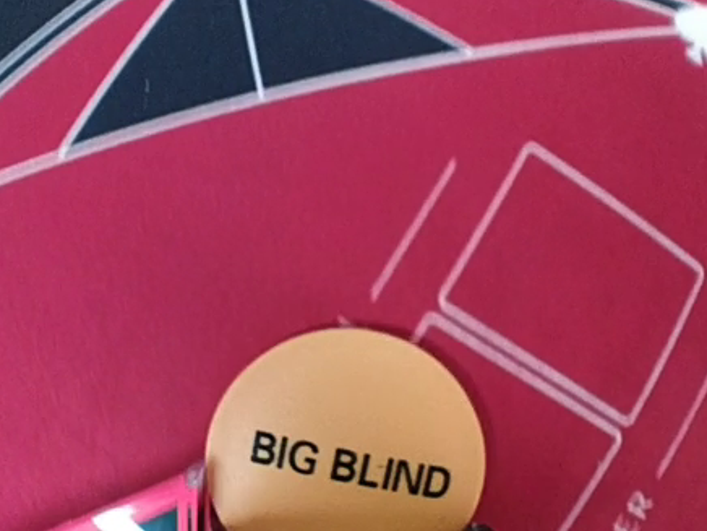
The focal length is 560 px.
- Determine whether the spot at (258,98) is positioned at a distance of less than 24 cm from the camera.
A: Yes B: No
- A
- The spot at (642,164) to the spot at (120,85), how far?
A: 11 cm B: 20 cm C: 5 cm
- A
- Range to the spot at (509,145)?
A: 10 cm B: 20 cm
- A
- Depth of the spot at (565,166) from the viewer?
A: 7 cm B: 14 cm C: 10 cm
- C
- Range to the spot at (642,164)?
A: 19 cm B: 5 cm C: 10 cm
- C
- Depth to the spot at (359,476), please.
A: 4 cm B: 9 cm C: 14 cm D: 6 cm
- B
- Could you estimate how far the spot at (271,423) is from the camera?
A: 9 cm B: 15 cm
- A
- depth of the spot at (120,85)
A: 10 cm B: 6 cm
- A
